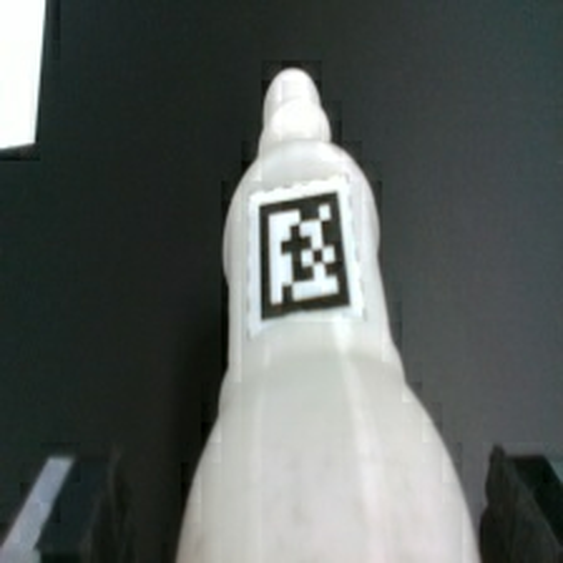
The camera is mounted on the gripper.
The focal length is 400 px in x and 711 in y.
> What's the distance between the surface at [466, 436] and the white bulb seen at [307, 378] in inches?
3.2 inches
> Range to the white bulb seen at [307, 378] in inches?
2.7 inches
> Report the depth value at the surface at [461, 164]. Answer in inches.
6.3 inches
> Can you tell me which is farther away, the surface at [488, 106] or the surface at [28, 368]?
the surface at [488, 106]
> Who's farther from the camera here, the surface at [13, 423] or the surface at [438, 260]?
the surface at [438, 260]
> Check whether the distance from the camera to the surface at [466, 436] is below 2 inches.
no
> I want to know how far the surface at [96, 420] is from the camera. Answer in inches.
4.7 inches
